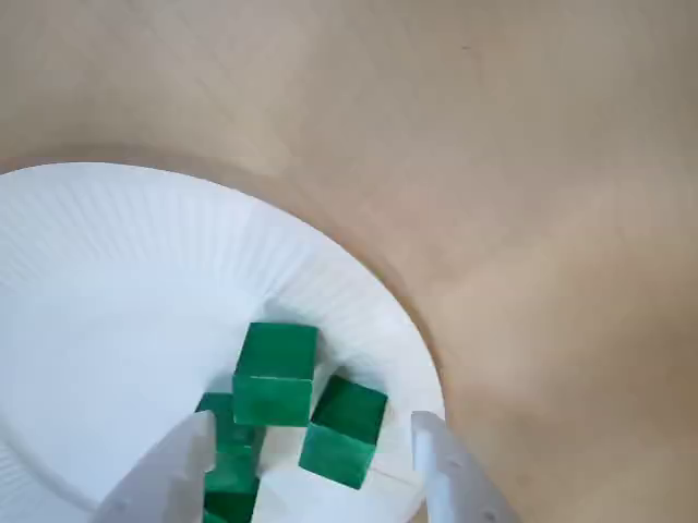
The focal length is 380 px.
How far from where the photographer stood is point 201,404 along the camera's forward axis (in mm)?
132

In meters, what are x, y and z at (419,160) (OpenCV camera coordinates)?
(0.028, -0.035, 0.106)

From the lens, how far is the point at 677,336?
0.432ft

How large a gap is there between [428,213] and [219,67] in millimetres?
68

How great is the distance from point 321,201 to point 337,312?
35mm

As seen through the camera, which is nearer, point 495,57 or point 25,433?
point 495,57

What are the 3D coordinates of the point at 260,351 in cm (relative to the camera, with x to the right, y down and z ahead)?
(-1.7, 2.0, 11.3)

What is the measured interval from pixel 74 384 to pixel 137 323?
0.118 ft

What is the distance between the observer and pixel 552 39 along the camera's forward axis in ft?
0.31

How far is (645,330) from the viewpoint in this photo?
0.13 metres

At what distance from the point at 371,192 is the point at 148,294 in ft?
0.25

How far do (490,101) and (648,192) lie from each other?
0.06 metres

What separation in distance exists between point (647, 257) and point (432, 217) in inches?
2.79

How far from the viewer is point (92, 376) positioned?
132 mm

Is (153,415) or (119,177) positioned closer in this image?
(119,177)

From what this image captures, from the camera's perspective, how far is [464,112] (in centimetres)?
10.1

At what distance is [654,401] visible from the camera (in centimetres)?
14.5

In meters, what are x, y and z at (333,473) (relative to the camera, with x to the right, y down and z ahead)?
(0.005, 0.060, 0.121)

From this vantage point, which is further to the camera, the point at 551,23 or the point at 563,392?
the point at 563,392

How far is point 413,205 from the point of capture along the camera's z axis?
0.365ft

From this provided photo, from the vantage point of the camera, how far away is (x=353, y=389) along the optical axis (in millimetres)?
132
